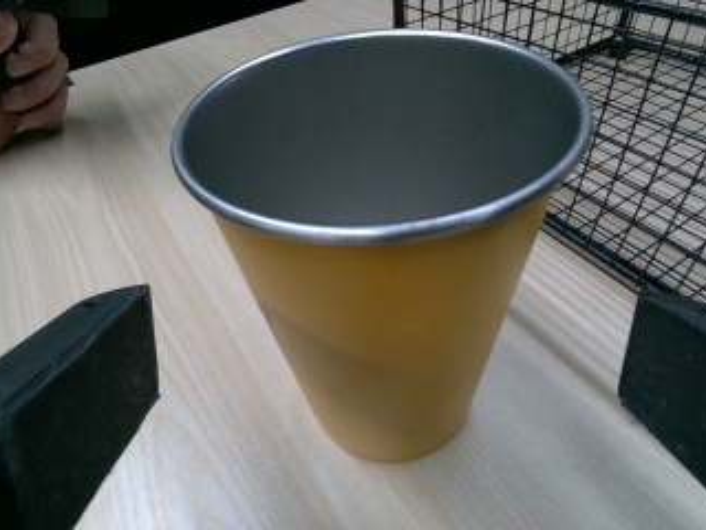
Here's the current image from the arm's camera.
Give a pixel on the cup, and its distance along the optical axis in cm. <380, 241>, 7.3 centimetres
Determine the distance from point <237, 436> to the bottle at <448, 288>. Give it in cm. not in this picture
Depth of point <411, 266> from the viewer? Give it in cm. 8.0 centimetres
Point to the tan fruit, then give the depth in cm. not in this picture
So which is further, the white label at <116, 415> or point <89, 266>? not in frame
